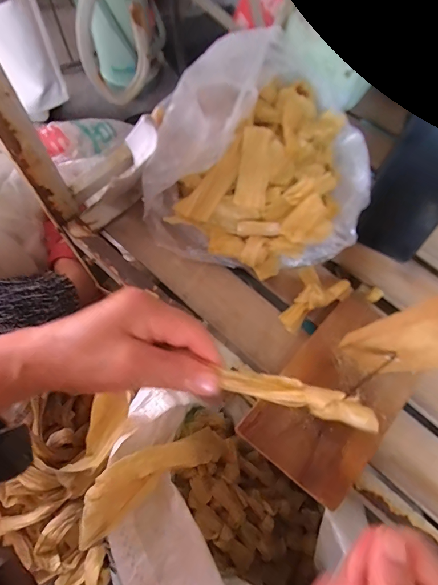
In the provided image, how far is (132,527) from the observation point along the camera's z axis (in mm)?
303

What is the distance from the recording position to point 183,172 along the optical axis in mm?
359

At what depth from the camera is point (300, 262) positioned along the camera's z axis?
1.245ft

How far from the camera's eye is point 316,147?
400 mm

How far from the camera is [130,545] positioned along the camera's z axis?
0.294m

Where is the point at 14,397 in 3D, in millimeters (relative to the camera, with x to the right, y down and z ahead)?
(-126, 65, 215)

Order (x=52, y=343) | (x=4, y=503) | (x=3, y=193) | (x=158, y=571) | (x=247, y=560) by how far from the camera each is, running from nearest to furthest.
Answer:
(x=52, y=343)
(x=158, y=571)
(x=247, y=560)
(x=4, y=503)
(x=3, y=193)

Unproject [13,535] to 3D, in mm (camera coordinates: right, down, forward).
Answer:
(-308, 362, 521)

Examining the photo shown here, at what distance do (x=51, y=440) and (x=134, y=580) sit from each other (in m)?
0.260

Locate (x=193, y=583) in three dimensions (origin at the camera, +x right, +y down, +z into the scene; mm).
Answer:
(-20, 229, 274)

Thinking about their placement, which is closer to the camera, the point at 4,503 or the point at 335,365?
the point at 335,365

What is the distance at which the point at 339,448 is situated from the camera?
302mm

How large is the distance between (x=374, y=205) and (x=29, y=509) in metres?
0.640

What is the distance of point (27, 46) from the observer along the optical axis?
0.671 metres

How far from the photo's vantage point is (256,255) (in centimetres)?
35.3

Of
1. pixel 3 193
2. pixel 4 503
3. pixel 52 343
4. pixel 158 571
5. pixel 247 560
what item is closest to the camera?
pixel 52 343

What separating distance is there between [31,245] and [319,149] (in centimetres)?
50.3

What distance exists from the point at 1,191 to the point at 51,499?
19.15 inches

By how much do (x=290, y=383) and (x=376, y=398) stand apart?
0.423 feet

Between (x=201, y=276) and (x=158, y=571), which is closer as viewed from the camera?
(x=158, y=571)

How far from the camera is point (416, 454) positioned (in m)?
0.315

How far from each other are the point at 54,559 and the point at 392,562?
20.95 inches

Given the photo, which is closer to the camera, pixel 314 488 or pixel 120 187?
pixel 314 488
